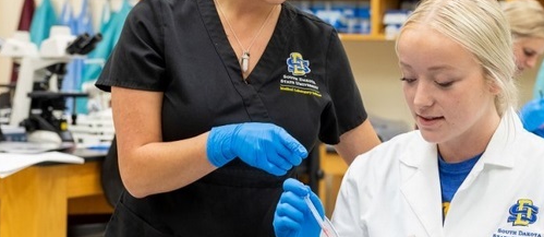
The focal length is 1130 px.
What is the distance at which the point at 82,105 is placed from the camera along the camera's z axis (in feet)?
19.8

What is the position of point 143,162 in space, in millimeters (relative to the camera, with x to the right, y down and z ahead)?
(-234, 79, 2090)

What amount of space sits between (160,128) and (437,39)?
59 cm

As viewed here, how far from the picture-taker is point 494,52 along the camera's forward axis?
1.94m

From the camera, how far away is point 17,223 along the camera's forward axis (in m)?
3.60

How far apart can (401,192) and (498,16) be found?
36cm

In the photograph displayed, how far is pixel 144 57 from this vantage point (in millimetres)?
2132

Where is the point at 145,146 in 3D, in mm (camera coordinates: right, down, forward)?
(-230, 51, 2087)

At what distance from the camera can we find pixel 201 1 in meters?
2.25

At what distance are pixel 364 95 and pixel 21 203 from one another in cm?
309

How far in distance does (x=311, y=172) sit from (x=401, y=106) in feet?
6.26

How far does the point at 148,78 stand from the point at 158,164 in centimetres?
17

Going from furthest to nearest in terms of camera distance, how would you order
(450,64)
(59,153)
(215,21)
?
(59,153) > (215,21) > (450,64)

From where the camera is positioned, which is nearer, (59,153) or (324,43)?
(324,43)

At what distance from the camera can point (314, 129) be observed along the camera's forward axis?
2.30m

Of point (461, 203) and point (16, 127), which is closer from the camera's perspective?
point (461, 203)

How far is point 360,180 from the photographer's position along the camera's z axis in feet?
6.97

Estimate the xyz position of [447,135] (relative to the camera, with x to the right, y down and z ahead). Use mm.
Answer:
(302, 30, 1928)

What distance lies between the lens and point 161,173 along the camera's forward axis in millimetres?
2086

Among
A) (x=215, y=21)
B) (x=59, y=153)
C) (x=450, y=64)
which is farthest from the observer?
(x=59, y=153)

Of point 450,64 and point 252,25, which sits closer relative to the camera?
point 450,64

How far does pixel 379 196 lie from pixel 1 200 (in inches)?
74.1

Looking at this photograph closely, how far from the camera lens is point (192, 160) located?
80.5 inches
